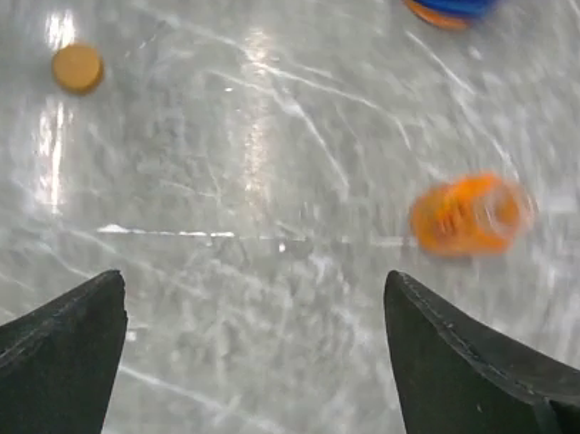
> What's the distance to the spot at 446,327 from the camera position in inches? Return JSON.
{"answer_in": 4.0}
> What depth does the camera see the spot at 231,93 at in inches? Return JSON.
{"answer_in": 18.9}
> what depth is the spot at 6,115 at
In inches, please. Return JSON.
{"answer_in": 17.5}
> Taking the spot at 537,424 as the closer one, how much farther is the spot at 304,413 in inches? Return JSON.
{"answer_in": 16.0}
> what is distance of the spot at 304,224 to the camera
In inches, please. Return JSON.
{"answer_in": 19.0}
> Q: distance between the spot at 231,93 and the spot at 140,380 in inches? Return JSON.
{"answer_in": 9.9}
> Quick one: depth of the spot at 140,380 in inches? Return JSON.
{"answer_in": 17.6}
